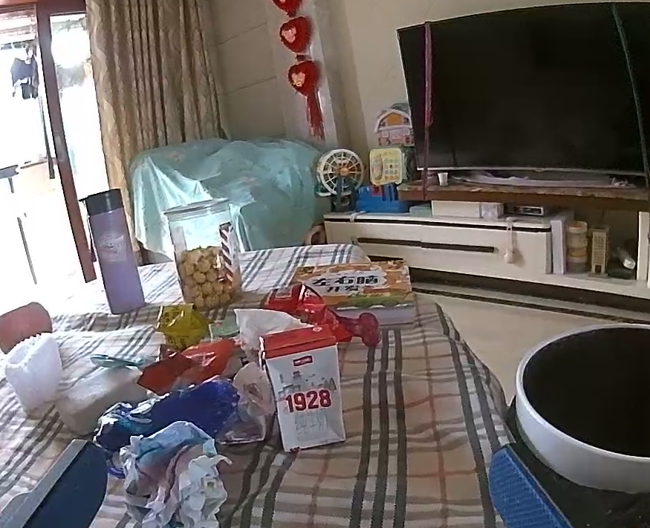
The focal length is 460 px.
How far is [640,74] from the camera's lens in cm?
133.4

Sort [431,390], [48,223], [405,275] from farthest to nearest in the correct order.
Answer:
[48,223], [405,275], [431,390]

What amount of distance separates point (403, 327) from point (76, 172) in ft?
8.938

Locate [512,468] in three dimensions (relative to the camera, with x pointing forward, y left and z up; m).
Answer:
(0.088, -0.043, -0.044)

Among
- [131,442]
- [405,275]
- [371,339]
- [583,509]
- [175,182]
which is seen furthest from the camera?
[175,182]

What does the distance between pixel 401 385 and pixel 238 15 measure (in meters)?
3.112

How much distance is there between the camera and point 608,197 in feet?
4.831

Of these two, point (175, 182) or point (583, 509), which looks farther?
point (175, 182)

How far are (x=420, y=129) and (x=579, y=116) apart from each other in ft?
2.426

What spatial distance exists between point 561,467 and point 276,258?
26.64 inches

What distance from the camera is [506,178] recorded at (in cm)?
186.4

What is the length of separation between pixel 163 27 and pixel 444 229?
7.264 ft

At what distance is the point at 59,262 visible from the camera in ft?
11.696

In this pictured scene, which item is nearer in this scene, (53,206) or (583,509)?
(583,509)

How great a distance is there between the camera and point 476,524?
214 millimetres

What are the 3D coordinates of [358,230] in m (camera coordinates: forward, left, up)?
(2.233, -0.163, 0.164)

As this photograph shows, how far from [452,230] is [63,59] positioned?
2.839 metres

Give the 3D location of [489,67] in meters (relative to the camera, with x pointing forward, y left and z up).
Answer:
(1.758, -0.712, 0.853)

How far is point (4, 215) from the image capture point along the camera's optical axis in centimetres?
318.1

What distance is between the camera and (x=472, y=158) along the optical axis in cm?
194.0

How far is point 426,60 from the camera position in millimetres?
1921

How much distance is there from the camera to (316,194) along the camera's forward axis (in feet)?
7.721

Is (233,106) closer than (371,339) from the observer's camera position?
No
